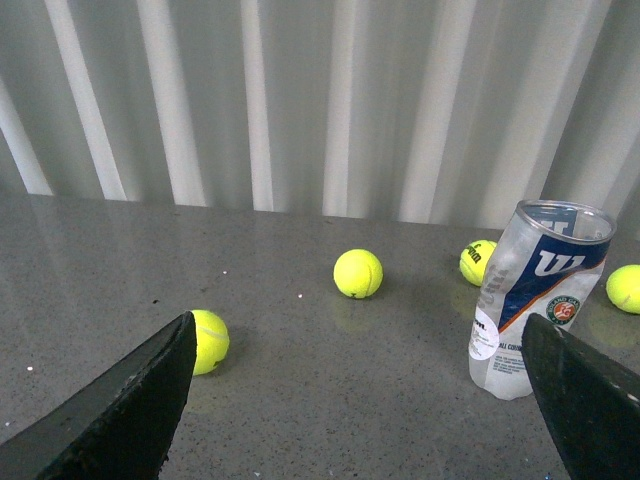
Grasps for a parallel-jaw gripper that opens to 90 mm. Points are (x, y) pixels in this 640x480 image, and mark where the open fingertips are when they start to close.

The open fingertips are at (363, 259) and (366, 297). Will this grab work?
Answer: Yes

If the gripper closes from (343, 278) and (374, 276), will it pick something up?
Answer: No

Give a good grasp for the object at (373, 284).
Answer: [[331, 277], [385, 273]]

